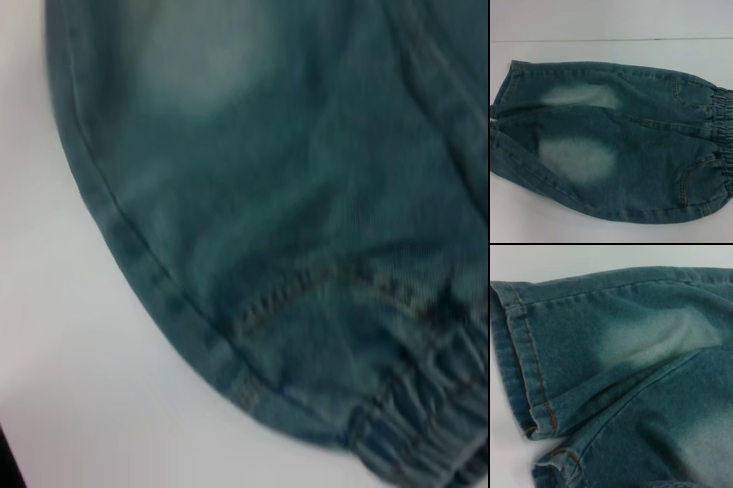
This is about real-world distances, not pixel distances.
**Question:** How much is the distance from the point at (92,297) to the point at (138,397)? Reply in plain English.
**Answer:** That's roughly 3 inches.

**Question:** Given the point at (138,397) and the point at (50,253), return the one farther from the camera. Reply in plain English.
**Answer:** The point at (50,253) lies farther out.

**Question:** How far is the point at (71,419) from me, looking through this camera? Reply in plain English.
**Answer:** The depth is 13 inches.

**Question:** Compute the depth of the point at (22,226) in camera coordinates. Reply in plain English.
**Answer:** That's 16 inches.

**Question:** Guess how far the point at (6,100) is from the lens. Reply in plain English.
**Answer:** 18 inches, roughly.

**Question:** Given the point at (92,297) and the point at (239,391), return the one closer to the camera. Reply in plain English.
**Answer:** The nearer one is the point at (239,391).

